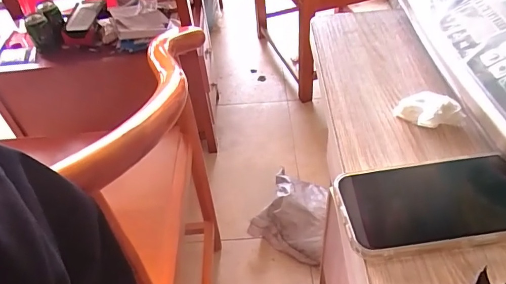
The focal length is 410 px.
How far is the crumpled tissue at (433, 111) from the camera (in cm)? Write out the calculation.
Edge pixels: (398, 102), (464, 118)
Physical span ≈ 6.3 cm
Apparent span = sqrt((464 - 398)^2 + (118 - 102)^2) = 68 px
Depth = focal length * physical span / apparent span = 410 * 6.3 / 68 = 38.0 cm
